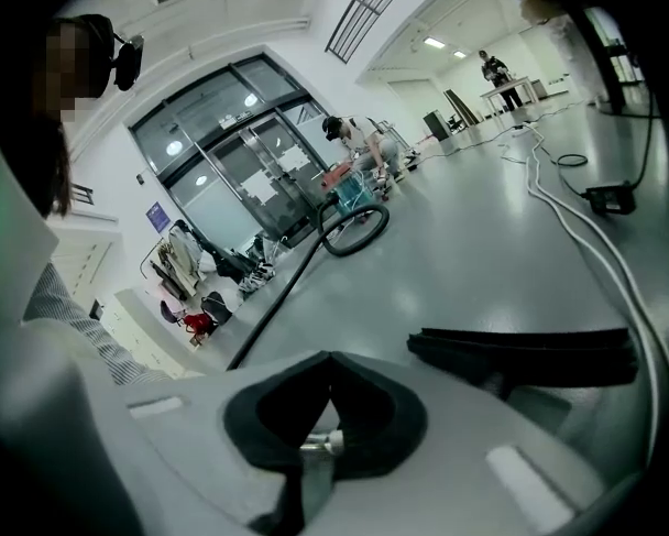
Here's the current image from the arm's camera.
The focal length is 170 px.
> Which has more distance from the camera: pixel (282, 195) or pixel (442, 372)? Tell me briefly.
Pixel (282, 195) is farther.
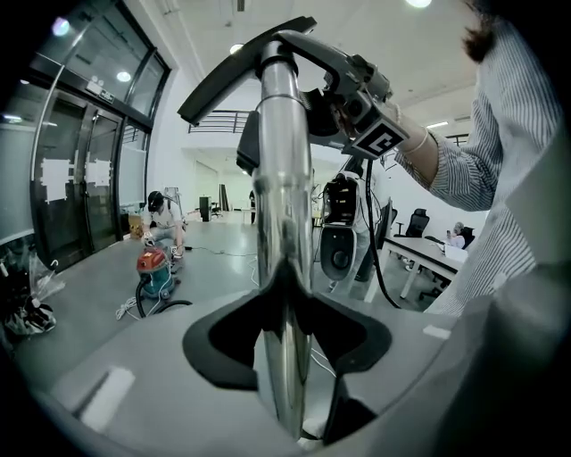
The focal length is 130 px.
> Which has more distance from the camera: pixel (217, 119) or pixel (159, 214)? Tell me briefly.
Pixel (217, 119) is farther.
